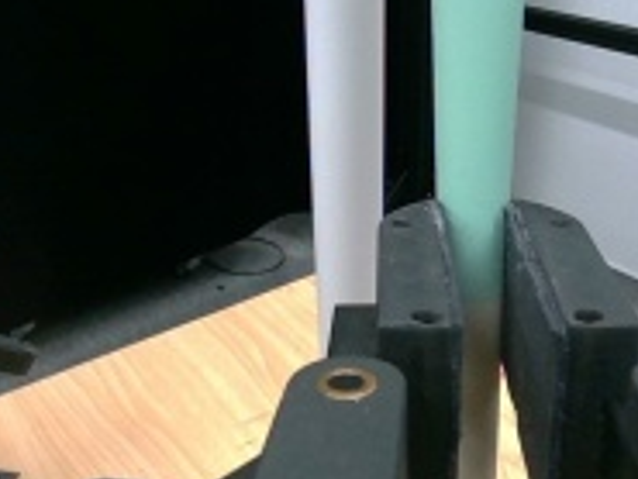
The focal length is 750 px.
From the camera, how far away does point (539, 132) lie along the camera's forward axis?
5.786ft

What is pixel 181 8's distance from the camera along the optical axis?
1.654 metres

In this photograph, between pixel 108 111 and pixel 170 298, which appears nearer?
pixel 108 111

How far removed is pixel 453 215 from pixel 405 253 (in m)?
0.012

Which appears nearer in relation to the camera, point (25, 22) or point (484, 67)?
point (484, 67)

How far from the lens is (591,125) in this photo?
1.633 m

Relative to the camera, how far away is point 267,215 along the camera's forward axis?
2.023 metres

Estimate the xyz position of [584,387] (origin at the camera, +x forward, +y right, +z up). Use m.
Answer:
(0.073, 0.027, -0.015)

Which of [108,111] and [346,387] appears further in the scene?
[108,111]

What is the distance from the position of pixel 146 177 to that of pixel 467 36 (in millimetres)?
1741

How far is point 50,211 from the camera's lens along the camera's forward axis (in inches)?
65.71

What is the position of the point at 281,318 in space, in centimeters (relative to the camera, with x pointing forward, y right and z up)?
(69.0, -3.2, -7.1)

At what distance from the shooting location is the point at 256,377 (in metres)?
0.619

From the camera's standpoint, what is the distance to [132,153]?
1.728m

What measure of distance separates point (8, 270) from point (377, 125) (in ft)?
5.319

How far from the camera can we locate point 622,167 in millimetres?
1593

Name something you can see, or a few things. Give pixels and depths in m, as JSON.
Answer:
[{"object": "white pole", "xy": [346, 63], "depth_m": 0.176}, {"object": "green handle", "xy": [481, 12], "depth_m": 0.083}]

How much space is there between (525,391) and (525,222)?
0.070ft
